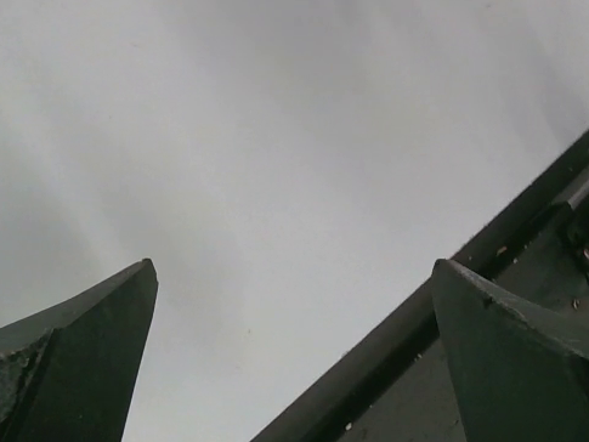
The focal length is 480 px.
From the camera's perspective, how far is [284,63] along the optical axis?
34.2 centimetres

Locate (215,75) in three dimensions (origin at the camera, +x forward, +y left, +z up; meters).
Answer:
(0.318, 0.053, 0.098)

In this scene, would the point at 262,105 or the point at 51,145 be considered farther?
the point at 262,105

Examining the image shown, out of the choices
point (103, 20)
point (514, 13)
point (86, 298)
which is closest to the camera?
point (86, 298)

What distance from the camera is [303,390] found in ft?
1.067

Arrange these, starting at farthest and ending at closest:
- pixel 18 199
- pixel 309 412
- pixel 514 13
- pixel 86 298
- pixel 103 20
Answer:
pixel 514 13 > pixel 309 412 > pixel 103 20 > pixel 18 199 > pixel 86 298

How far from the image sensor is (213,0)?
0.322m

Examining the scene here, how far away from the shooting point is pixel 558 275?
1.452 ft

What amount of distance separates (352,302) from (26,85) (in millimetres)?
252

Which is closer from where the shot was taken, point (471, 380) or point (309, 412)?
point (471, 380)

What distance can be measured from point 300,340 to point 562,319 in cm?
24.7

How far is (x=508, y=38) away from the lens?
1.484 feet

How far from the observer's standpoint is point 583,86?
498 mm

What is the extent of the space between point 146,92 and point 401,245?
0.217 metres

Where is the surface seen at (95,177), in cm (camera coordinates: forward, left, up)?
(27.9, 11.7, 2.5)

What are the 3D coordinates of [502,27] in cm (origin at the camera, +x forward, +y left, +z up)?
(45.0, -20.0, 18.7)

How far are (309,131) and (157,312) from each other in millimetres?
163

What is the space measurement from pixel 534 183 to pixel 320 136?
0.784ft

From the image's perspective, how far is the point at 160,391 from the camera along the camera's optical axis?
0.285m

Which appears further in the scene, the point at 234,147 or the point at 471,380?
the point at 234,147

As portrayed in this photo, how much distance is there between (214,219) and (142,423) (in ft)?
0.423

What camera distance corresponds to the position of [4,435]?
0.074m

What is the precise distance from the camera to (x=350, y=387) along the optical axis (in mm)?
346
